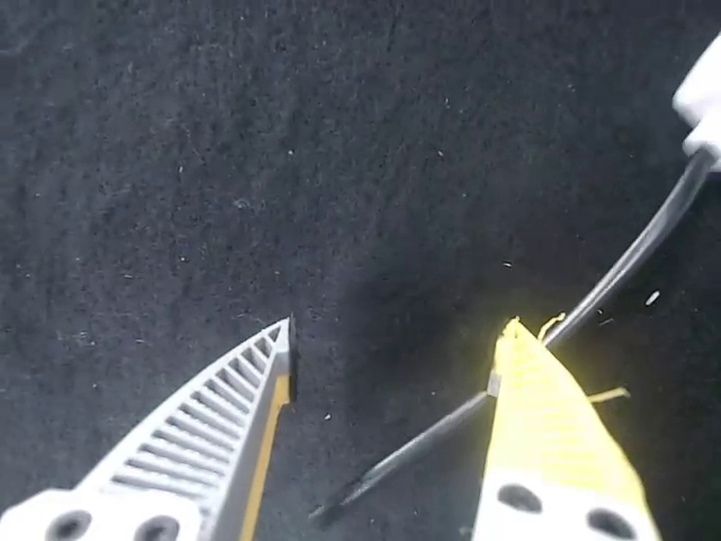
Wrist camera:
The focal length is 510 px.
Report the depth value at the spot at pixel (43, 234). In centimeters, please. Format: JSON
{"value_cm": 15.3}
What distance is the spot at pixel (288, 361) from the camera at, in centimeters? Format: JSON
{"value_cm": 11.4}
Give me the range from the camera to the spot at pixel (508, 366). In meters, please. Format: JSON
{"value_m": 0.108}
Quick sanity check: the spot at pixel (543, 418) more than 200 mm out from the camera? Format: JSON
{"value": false}
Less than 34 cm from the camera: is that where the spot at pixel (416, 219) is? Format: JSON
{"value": true}
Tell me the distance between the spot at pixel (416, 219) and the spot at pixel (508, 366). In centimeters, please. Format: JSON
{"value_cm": 5.0}
